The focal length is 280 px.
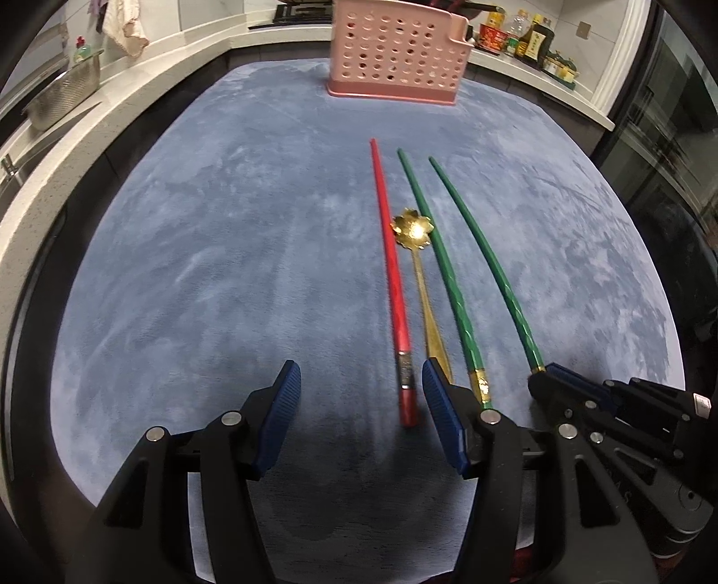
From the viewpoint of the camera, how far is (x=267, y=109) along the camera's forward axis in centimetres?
26.7

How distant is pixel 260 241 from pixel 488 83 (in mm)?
835

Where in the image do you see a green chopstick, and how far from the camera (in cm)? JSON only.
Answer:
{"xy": [450, 278], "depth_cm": 17.0}

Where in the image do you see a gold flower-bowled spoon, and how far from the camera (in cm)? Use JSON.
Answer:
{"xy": [413, 230], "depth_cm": 17.4}

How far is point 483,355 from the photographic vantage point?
151 mm

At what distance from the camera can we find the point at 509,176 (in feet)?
0.805

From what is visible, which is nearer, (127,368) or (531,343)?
(127,368)

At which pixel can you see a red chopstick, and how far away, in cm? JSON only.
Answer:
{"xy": [391, 269], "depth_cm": 16.9}

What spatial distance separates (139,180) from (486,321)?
13.30 inches

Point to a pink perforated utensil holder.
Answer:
(395, 49)

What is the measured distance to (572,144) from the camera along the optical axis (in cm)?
35.9

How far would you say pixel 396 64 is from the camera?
258mm

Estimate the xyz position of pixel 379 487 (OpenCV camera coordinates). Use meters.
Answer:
(0.010, 0.097, 0.113)

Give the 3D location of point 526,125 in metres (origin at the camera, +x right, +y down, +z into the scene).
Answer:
(0.284, -0.284, 0.343)

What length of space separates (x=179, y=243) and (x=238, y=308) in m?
0.077

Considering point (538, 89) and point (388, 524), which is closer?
point (388, 524)

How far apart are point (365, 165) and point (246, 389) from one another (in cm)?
19.6

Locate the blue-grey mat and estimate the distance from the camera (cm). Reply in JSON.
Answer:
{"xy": [202, 269], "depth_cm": 15.9}

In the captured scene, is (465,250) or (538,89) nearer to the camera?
(465,250)

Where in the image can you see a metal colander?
(62, 94)

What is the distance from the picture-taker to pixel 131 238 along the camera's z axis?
167 millimetres

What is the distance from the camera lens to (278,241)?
175 mm

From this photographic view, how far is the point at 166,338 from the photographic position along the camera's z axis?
0.135 metres
